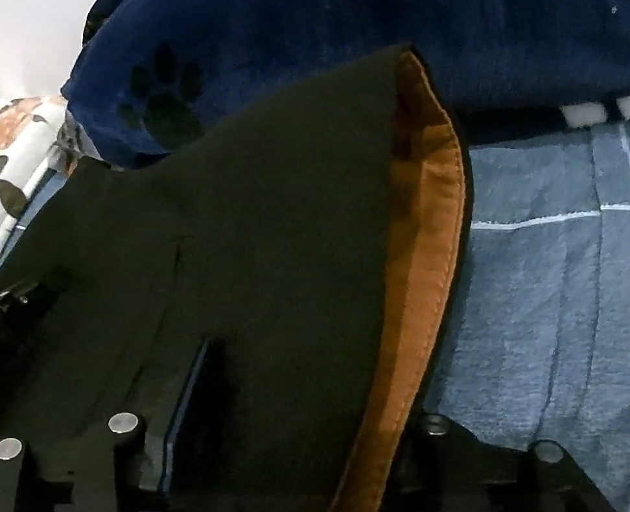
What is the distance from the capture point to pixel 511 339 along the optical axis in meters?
0.105

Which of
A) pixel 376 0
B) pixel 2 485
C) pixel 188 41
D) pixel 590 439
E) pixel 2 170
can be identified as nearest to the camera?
pixel 2 485

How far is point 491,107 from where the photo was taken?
0.141m

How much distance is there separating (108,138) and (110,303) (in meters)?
0.162

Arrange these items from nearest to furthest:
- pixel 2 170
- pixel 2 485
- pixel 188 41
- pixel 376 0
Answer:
1. pixel 2 485
2. pixel 376 0
3. pixel 188 41
4. pixel 2 170

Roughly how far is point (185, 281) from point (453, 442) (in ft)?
0.341

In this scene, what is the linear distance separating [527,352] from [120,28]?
0.941 ft

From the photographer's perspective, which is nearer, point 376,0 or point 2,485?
point 2,485

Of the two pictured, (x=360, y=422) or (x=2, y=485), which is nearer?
(x=2, y=485)

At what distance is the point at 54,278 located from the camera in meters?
0.186

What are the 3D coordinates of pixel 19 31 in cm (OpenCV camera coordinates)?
(-44.5, -34.5, 41.2)

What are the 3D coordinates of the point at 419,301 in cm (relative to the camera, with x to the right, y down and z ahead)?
(2.6, 1.1, 9.6)

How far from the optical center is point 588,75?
113 millimetres

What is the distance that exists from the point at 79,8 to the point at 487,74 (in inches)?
19.50

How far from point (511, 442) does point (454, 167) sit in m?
0.077

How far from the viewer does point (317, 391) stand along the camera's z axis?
0.308 ft

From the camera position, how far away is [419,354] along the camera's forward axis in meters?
0.089

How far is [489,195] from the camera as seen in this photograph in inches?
5.40

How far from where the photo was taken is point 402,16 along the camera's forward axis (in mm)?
129

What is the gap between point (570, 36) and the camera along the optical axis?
0.105m

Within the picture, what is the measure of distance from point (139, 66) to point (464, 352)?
228 millimetres

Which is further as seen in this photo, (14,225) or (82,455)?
(14,225)

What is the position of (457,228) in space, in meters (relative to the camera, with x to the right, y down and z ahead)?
(0.038, -0.007, 0.100)
